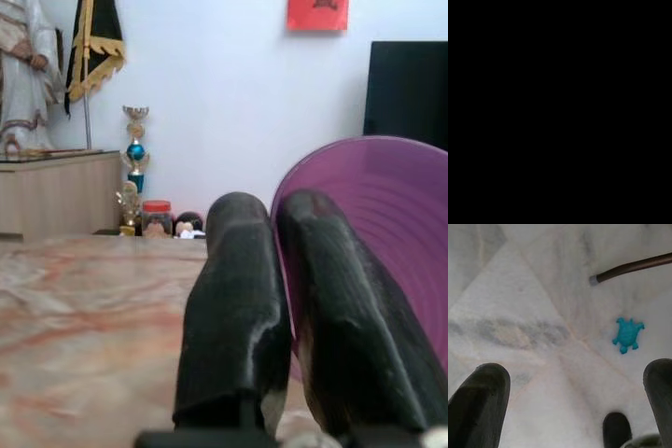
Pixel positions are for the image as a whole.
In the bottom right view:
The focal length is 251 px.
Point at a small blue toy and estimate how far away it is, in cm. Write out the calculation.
Location: (627, 335)
Edges: (621, 353), (632, 319)
Span in the image = √((632 − 621)² + (353 − 319)²) = 36 px
Real span ≈ 9.2 cm
Depth = focal length × real span / span in the image = 251 × 9.2 / 36 = 64.1 cm
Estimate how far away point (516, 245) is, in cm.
69.9
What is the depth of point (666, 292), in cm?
64.5
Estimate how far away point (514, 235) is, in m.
0.702
